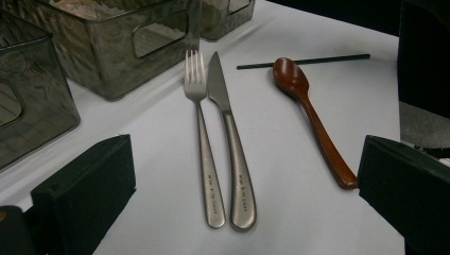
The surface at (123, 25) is 7 centimeters above the work surface.
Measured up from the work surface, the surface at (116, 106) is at 0 centimeters.
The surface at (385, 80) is 0 centimeters above the work surface.
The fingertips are 7 centimeters off the work surface.
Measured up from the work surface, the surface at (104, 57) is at 5 centimeters.
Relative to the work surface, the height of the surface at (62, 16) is 7 centimeters.
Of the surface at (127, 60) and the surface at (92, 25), the surface at (127, 60) is lower.
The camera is 15 centimeters above the work surface.
